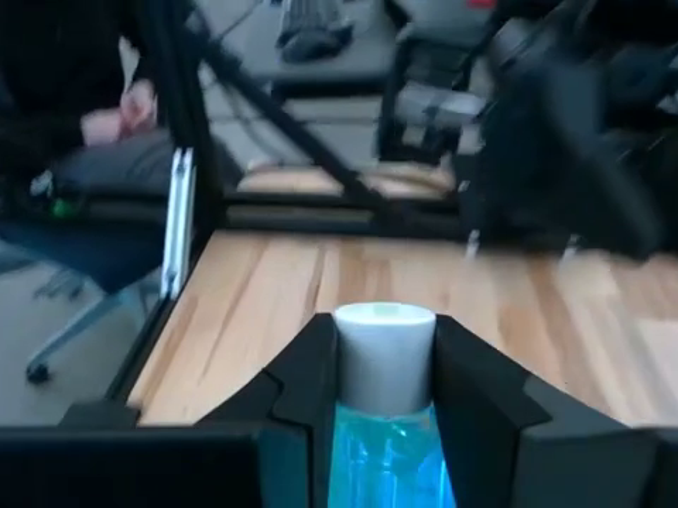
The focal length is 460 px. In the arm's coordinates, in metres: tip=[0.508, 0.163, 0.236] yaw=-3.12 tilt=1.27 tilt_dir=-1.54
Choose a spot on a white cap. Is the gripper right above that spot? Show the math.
White cap: pixel (384, 352)
Spot straight below the gripper: (383, 333)
Gap right in the image: about -0.001 m
Gap up in the image: about -0.015 m
Image right, in the arm's axes = (cos(yaw), sin(yaw)) = (cos(-3.12), sin(-3.12)) = (-1.000, -0.022)
Image up, in the arm's axes = (-sin(yaw), cos(yaw)) = (0.022, -1.000)
Move = gap right * image right + gap up * image up = -0.001 * (-1.000, -0.022) + (-0.015) * (0.022, -1.000) = (0.001, 0.015) m
Goal = tip + move = (0.508, 0.163) + (0.001, 0.015) = (0.509, 0.178) m
Length of the move = sqrt(0.001^2 + 0.015^2) = 0.015 m
Lined up (within 0.02 m)? 0.015 < 0.02, so yes
